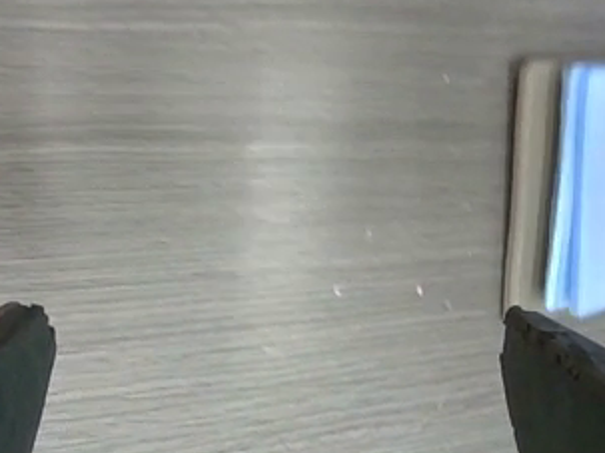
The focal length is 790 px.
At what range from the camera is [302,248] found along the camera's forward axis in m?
0.268

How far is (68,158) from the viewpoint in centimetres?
23.1

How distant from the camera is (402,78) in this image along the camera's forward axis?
272mm

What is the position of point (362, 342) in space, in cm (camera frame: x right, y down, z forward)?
(2.2, 4.2, 28.6)

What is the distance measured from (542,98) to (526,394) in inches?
7.39

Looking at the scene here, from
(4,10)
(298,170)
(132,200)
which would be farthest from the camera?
(298,170)

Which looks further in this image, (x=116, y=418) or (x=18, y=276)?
(x=116, y=418)

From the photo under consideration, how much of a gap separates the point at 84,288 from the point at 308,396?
9.0 centimetres

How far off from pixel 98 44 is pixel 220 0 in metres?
0.040

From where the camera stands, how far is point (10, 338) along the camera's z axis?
0.127 metres

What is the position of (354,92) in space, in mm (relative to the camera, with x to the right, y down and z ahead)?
(17, -45, 266)

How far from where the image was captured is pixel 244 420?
272mm

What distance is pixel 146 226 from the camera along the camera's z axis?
24.4 centimetres

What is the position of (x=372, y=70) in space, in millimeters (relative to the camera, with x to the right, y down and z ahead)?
(24, -53, 267)

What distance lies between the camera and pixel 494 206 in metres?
0.299

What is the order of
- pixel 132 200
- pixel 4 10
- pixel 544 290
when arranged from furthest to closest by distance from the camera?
pixel 544 290 > pixel 132 200 > pixel 4 10

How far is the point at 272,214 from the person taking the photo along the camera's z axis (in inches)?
10.29

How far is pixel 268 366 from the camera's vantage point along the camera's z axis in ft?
0.891

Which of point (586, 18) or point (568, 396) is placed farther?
point (586, 18)

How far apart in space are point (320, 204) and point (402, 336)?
62 millimetres

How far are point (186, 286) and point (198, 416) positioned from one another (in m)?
0.046

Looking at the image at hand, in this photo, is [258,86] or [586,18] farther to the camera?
[586,18]

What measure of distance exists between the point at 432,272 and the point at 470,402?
60 millimetres
